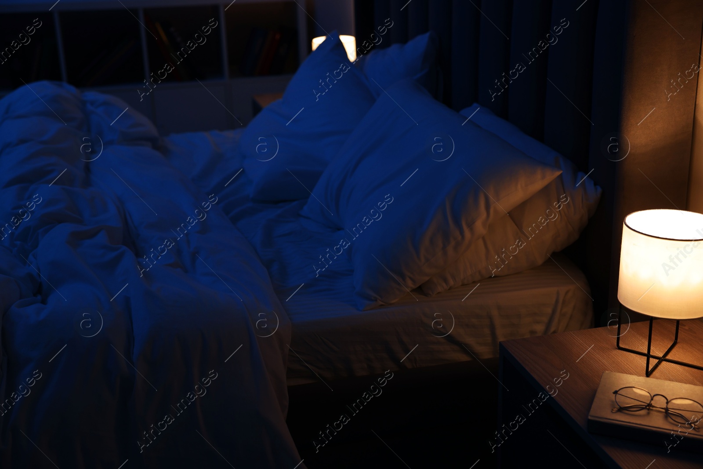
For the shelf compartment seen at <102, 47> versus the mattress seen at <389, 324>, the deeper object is the shelf compartment.
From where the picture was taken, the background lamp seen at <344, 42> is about 12.4 feet away.
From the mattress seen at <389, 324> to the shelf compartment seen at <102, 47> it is 8.6 feet.
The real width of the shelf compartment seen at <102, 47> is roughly 1.4 feet.
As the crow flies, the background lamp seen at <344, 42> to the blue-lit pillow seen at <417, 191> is 5.0 feet.
